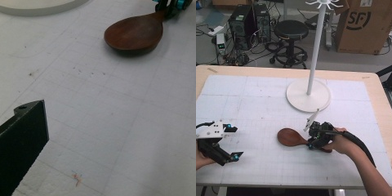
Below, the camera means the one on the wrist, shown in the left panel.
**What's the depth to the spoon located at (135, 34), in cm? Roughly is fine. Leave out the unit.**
24

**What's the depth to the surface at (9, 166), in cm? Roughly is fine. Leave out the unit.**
7

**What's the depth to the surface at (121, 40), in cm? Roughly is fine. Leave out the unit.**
24

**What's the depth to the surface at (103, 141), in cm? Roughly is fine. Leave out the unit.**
16

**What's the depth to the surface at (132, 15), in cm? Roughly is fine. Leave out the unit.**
30

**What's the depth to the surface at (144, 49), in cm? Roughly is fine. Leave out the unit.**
23

